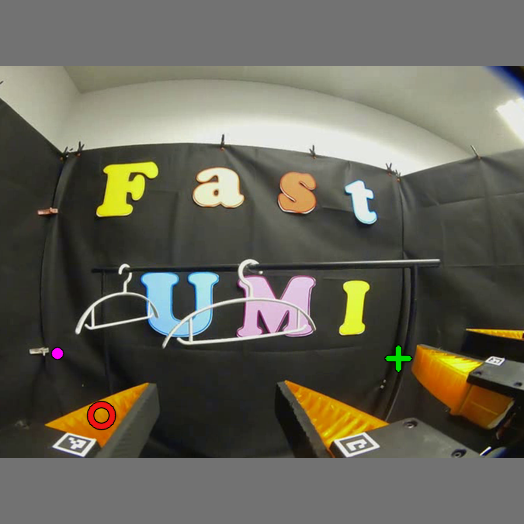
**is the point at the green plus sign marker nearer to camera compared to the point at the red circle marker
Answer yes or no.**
no

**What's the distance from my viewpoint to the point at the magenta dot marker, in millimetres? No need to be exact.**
772 millimeters

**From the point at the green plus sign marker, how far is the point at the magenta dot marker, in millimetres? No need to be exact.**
1748 millimeters

